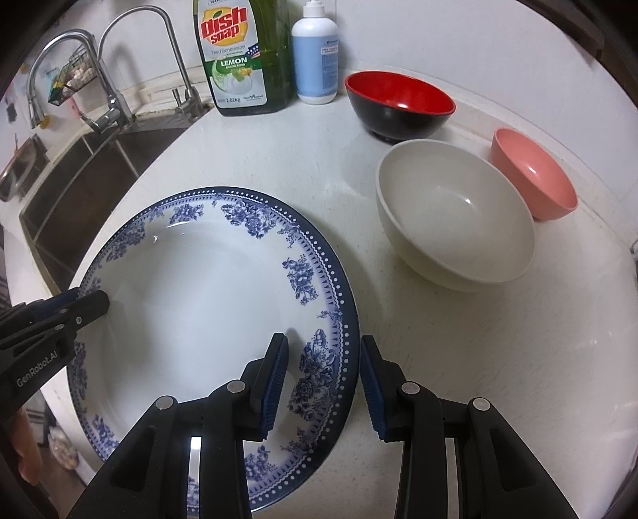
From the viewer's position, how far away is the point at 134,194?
22.4 cm

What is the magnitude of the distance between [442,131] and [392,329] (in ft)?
0.931

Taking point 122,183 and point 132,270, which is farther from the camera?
point 122,183

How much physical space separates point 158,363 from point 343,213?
17.9cm

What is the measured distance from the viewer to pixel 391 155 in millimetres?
160

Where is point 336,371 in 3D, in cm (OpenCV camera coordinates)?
(0.6, 4.5, 11.0)

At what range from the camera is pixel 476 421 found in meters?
0.056

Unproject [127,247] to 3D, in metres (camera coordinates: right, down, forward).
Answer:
(-0.156, -0.022, 0.149)

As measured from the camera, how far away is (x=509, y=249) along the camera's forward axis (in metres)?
0.147

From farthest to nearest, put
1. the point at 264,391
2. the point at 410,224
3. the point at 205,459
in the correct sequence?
the point at 410,224 → the point at 264,391 → the point at 205,459

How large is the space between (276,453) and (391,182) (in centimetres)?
18.5

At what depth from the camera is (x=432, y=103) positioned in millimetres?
218

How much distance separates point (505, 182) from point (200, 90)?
1.698ft

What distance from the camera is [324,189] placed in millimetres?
212

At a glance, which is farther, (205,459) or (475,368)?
(475,368)

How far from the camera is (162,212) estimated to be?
15.9 cm

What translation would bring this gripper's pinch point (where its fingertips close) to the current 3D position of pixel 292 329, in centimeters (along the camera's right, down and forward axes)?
(-1.8, -0.8, 0.0)

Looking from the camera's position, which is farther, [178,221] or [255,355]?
[178,221]

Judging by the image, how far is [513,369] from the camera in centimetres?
14.0

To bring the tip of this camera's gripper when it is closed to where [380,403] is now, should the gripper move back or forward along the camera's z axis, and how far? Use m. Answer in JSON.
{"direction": "back", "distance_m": 0.056}

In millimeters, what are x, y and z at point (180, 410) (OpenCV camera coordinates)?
(-49, 47, 65)

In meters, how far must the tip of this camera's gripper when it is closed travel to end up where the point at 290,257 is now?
0.053

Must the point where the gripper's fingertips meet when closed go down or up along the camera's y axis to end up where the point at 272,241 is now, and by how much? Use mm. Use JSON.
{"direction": "up", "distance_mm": 57}

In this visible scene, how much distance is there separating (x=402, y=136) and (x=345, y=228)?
0.123 meters

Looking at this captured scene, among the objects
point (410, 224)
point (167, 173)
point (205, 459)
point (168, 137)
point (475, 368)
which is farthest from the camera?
point (168, 137)

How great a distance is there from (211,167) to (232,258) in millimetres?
147

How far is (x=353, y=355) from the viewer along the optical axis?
113 mm
